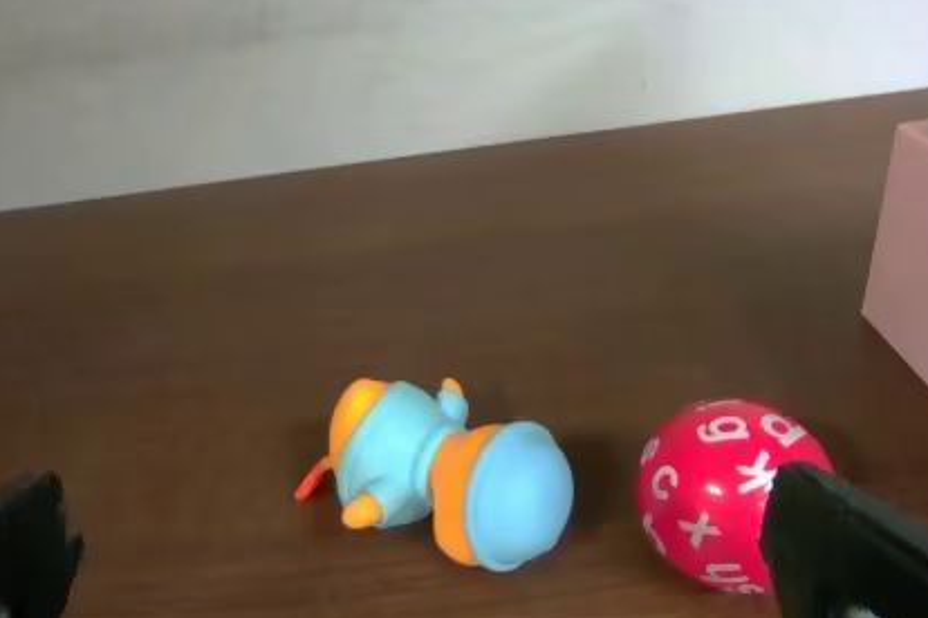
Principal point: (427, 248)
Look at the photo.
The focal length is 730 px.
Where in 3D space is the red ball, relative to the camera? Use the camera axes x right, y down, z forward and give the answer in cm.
(9.3, 6.7, 23.3)

